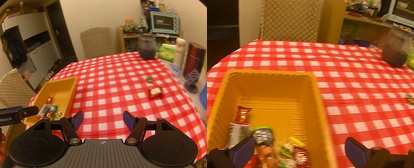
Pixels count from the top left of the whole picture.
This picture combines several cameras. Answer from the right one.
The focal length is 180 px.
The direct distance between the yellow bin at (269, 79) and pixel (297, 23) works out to 37.3 inches.
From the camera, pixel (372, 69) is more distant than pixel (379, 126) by 9.3 inches.
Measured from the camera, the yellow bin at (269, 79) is 16.3 inches away.
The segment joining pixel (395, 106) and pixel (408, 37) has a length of 13.7 inches.
